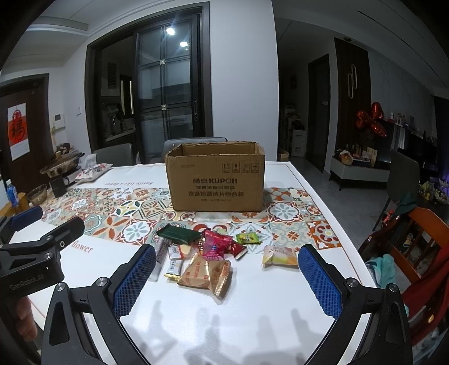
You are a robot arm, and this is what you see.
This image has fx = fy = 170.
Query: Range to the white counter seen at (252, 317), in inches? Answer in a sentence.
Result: The distance between the lens and the white counter seen at (252, 317) is 7.9 in.
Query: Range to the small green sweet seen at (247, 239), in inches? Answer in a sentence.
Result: The distance between the lens and the small green sweet seen at (247, 239) is 13.2 in.
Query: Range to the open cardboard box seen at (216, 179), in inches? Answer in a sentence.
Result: The distance between the lens and the open cardboard box seen at (216, 179) is 15.6 in.
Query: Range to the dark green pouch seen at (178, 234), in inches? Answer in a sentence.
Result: The distance between the lens and the dark green pouch seen at (178, 234) is 13.5 in.
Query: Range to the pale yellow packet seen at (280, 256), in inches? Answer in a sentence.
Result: The distance between the lens and the pale yellow packet seen at (280, 256) is 10.8 in.
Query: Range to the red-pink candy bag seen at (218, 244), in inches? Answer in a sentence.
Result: The distance between the lens and the red-pink candy bag seen at (218, 244) is 11.6 in.
